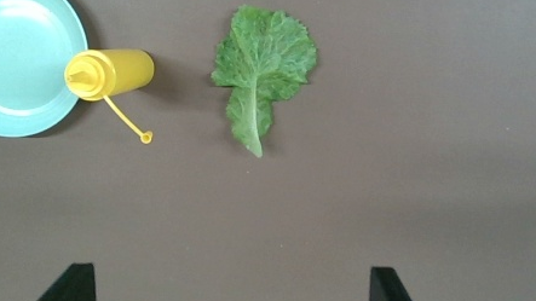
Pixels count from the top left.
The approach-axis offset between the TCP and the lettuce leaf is 39.1 centimetres.
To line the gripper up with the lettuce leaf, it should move 0.9 centimetres to the right and 6.4 centimetres up.
